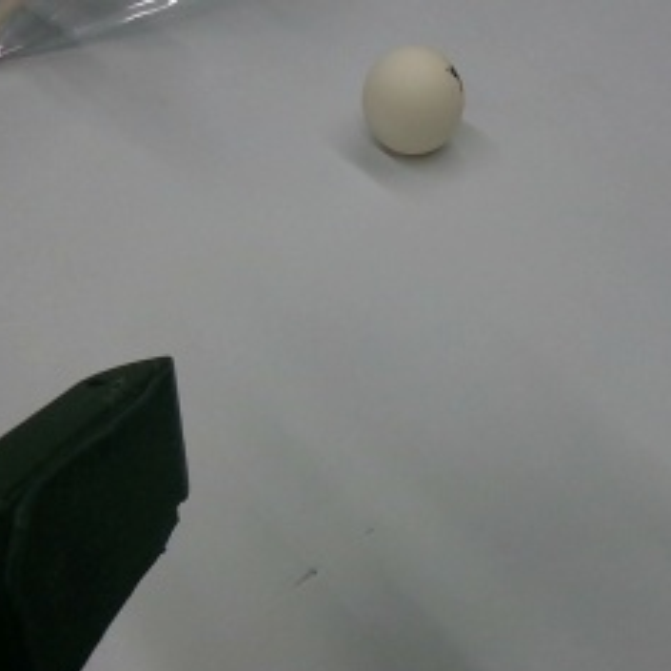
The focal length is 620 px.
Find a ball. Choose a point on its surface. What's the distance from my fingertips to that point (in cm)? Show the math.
Where the fingertips would meet: at (479, 378), depth ≈ 11.2 cm
Ball: at (412, 98), depth ≈ 22.8 cm
Forward = object depth − fingertip depth = 22.8 − 11.2 = 11.6 cm
Right of the fingertips ≈ -1.5 cm
Down from the fingertips ≈ -9.6 cm
Total distance = √(forward² + right² + down²) = √(11.6² + (-1.5)² + (-9.6)²) = 15.1 cm
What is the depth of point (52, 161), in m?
0.231
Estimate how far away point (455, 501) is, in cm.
17.0
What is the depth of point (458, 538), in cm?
16.4
